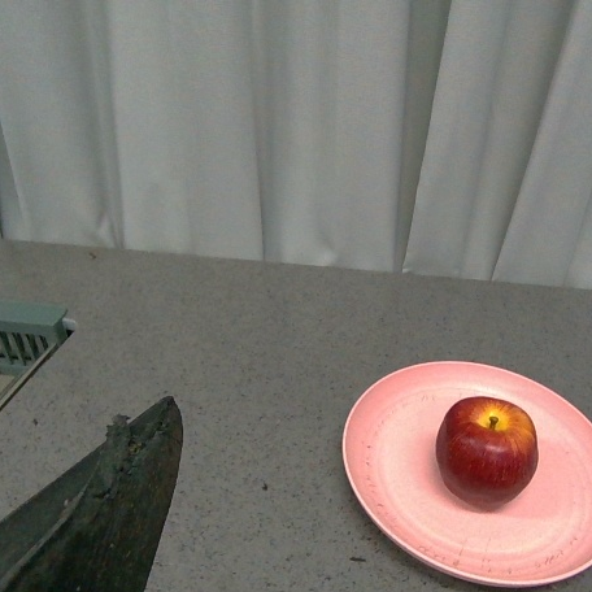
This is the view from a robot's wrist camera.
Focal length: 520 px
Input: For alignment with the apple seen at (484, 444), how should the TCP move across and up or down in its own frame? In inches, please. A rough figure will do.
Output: 4 in right / 8 in down
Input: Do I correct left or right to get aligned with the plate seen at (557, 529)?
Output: right
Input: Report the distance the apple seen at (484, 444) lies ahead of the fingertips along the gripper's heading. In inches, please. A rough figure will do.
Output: 8 in
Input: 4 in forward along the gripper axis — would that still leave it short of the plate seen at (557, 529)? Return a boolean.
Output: true
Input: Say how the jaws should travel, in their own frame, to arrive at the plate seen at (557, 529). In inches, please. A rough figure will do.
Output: 6 in right / 11 in down / 7 in forward
